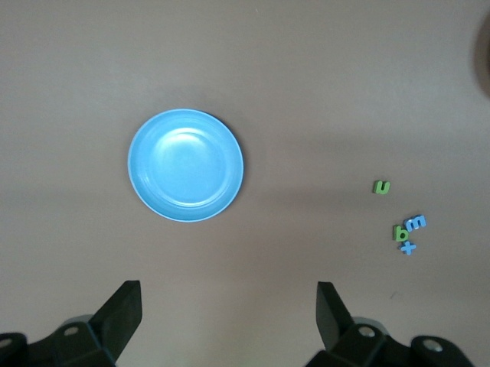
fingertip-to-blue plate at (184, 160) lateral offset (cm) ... 10.3 to the left
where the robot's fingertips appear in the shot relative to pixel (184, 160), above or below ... below
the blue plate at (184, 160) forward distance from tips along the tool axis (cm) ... 37.6
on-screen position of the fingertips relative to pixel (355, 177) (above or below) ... below
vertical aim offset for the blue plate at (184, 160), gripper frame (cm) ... 7.7 up
